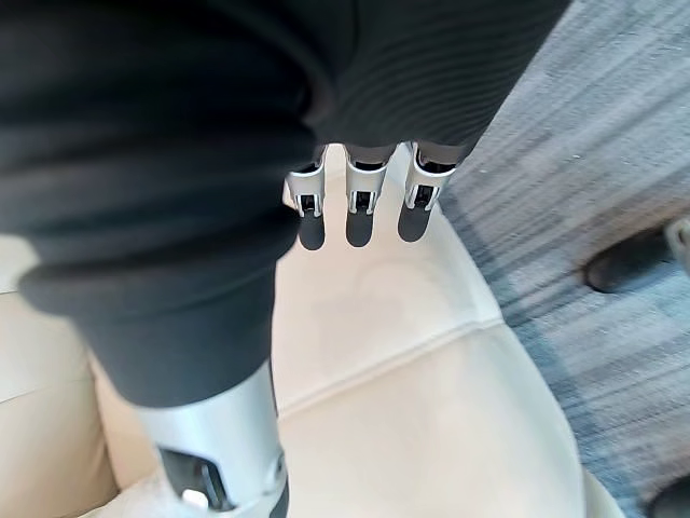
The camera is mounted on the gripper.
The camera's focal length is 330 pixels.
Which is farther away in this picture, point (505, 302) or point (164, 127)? Point (505, 302).
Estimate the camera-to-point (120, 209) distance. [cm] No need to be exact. 4 cm.
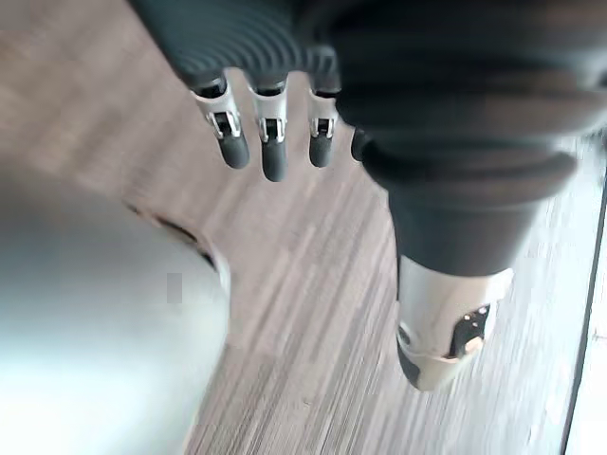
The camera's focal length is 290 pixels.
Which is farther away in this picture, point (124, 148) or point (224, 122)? Point (124, 148).
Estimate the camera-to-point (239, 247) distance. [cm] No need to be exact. 65 cm.
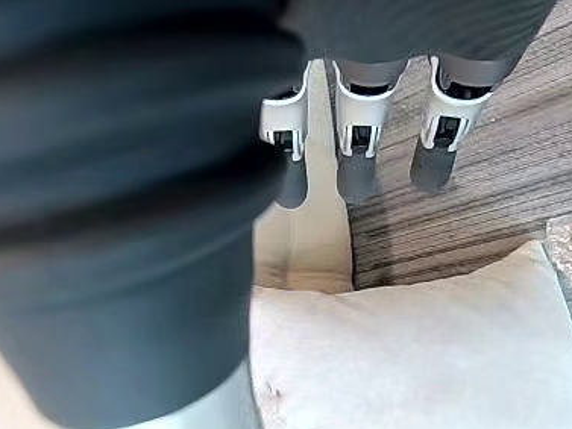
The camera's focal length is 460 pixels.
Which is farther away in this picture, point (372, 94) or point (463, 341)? Point (463, 341).
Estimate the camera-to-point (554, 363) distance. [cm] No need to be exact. 47 cm.
